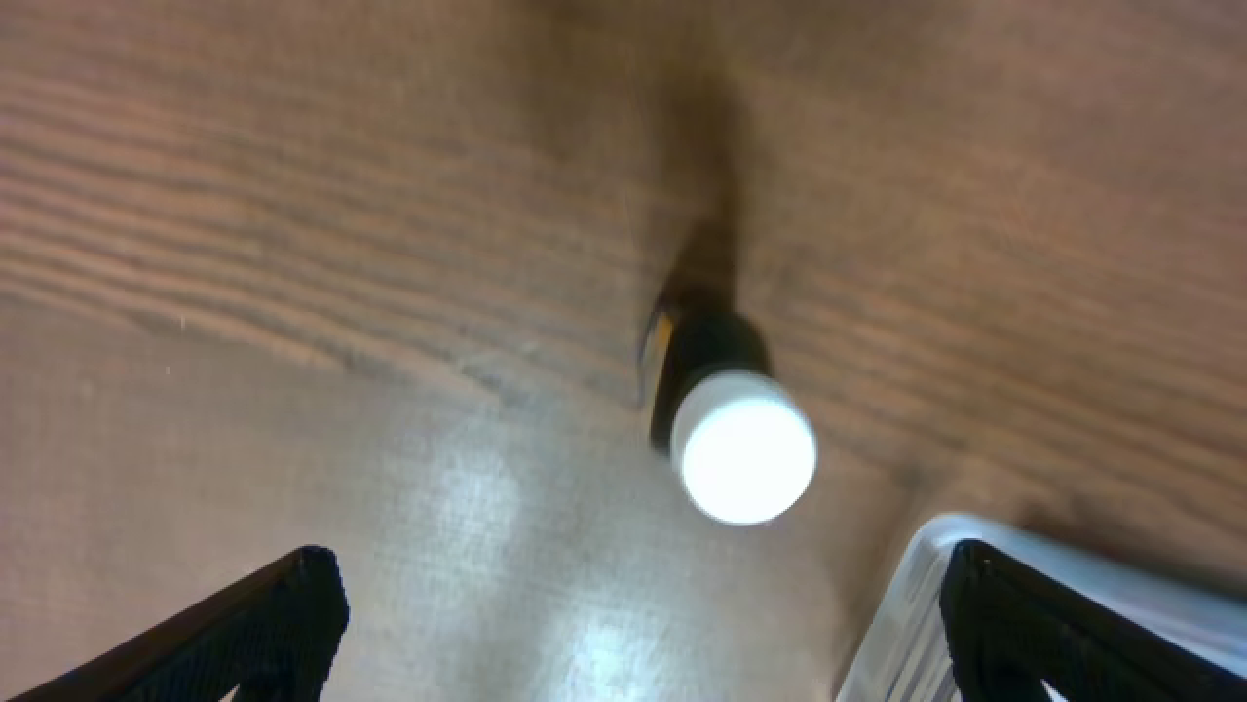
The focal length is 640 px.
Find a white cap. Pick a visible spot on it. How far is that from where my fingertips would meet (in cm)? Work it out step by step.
Where the fingertips would meet: pixel (626, 578), depth ≈ 9.5 cm
White cap: pixel (743, 431), depth ≈ 13.6 cm
Ahead = object depth - fingertip depth = 13.6 - 9.5 = 4.1 cm
Right of the fingertips ≈ 2.5 cm
Down from the fingertips ≈ -1.7 cm
Straight-line distance = √(ahead² + right² + down²) = √(4.1² + 2.5² + (-1.7)²) = 5.1 cm
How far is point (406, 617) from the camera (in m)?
0.262
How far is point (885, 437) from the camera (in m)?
0.258
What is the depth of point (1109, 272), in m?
0.250
